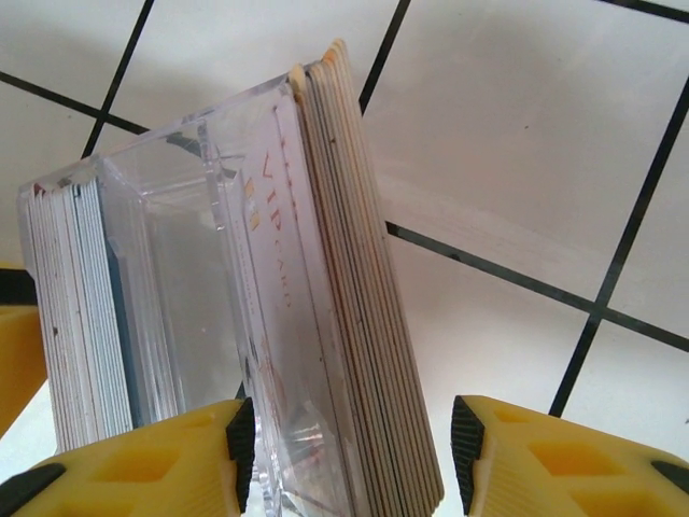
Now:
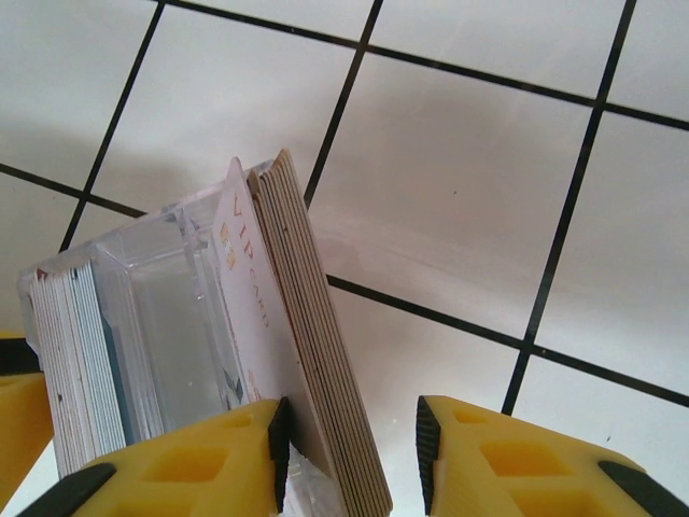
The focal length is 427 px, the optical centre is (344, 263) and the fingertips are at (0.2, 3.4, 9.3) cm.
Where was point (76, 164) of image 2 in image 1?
[93, 78]
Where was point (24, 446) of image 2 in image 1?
[18, 380]
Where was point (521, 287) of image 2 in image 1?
[597, 242]
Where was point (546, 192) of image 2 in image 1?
[635, 133]
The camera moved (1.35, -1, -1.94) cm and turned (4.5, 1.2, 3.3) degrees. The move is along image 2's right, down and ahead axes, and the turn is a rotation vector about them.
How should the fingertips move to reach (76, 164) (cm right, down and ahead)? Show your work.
Match in image 1: (93, 78)
Lens distortion: small
With the camera's turn undone = (93, 78) rotated by (-4.5, -1.2, -3.3) degrees = (79, 129)
Parallax in y = 129 − 164 = -35 px
Pixels from centre = 129 − 263 = -134 px
Depth = (focal length × move down − pixels from centre × move ahead) / parallax = (427 × (-1) − (-134) × (-1.94)) / (-35) = (-427 − 259.96) / (-35) = -686.96 / (-35) = 19.6 cm
Right of the camera = (x − centre x) × depth / focal length = (76 − 344) × 19.6 / 427 = -12.3 cm
Down from the camera = (y − centre y) × depth / focal length = (164 − 263) × 19.6 / 427 = -4.5 cm
From the fingertips = (right, down, depth) − fingertips = (-12.3, -4.5, 19.6) − (0.2, 3.4, 9.3) = (-12.5, -7.9, 10.3) cm
Is that point where the fingertips would close? no
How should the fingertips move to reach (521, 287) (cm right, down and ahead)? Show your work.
Match in image 1: (597, 242)
Lens distortion: small
With the camera's turn undone = (597, 242) rotated by (-4.5, -1.2, -3.3) degrees = (584, 262)
Parallax in x = 584 − 521 = 63 px
Pixels from centre = 584 − 344 = 240 px
Depth = (focal length × move right − pixels from centre × move ahead) / parallax = (427 × 1.35 − 240 × (-1.94)) / 63 = (576.45 − (-465.6)) / 63 = 1042.05 / 63 = 16.5 cm
Right of the camera = (x − centre x) × depth / focal length = (521 − 344) × 16.5 / 427 = 6.8 cm
Down from the camera = (y − centre y) × depth / focal length = (287 − 263) × 16.5 / 427 = 0.9 cm
From the fingertips = (right, down, depth) − fingertips = (6.8, 0.9, 16.5) − (0.2, 3.4, 9.3) = (6.6, -2.5, 7.2) cm
Is that point where the fingertips would close? no
